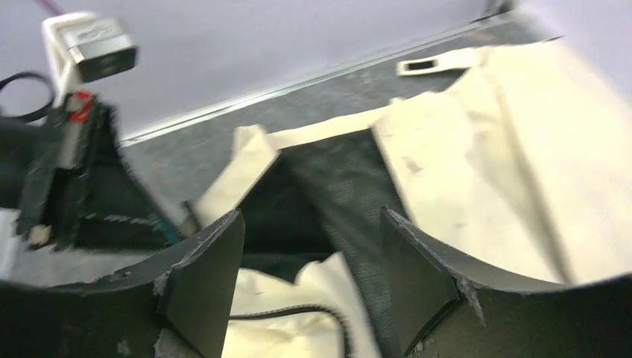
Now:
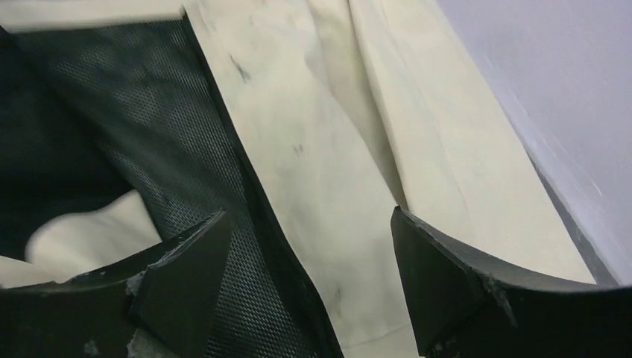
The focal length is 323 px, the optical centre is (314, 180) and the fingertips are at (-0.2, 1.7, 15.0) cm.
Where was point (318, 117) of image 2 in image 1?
[475, 200]
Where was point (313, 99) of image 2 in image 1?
[471, 186]
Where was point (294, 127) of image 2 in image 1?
[454, 208]
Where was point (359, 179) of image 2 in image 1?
[516, 253]
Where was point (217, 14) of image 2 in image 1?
[393, 125]
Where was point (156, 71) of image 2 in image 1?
[353, 168]
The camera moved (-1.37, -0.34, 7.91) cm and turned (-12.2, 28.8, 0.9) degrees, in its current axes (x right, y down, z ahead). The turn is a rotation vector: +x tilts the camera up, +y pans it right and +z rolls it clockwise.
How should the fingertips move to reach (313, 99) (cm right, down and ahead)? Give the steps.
Match in image 1: (471, 186)
Lens distortion: small
With the camera's turn undone = (471, 186) rotated by (12.2, -28.8, -0.9) degrees = (298, 117)
Disparity in y = 117 - 99 = 18 px
Pixels from centre = 117 - 180 = -63 px
Depth = (focal length * move down - pixels from centre * move ahead) / disparity = (323 * (-0.34) - (-63) * 7.91) / 18 = (-109.82 - (-498.33)) / 18 = 388.51 / 18 = 21.6 cm
Right of the camera = (x - centre x) * depth / focal length = (313 - 314) * 21.6 / 323 = -0.1 cm
Down from the camera = (y - centre y) * depth / focal length = (99 - 180) * 21.6 / 323 = -5.4 cm
Offset = (right, down, depth) - fingertips = (-0.1, -5.4, 21.6) - (-0.2, 1.7, 15.0) = (0.1, -7.1, 6.6) cm
Is that point where the fingertips would close? no
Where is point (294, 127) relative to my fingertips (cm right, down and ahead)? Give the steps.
Match in image 1: (454, 208)
Lens distortion: small, but the shift is too small to rely on once the turn is undone
Depth by eye ~ 21.0 cm
Right of the camera = (x - centre x) * depth / focal length = (294 - 314) * 21.0 / 323 = -1.3 cm
Down from the camera = (y - centre y) * depth / focal length = (127 - 180) * 21.0 / 323 = -3.4 cm
Offset = (right, down, depth) - fingertips = (-1.3, -3.4, 21.0) - (-0.2, 1.7, 15.0) = (-1.1, -5.1, 6.0) cm
Is that point where the fingertips would close? no
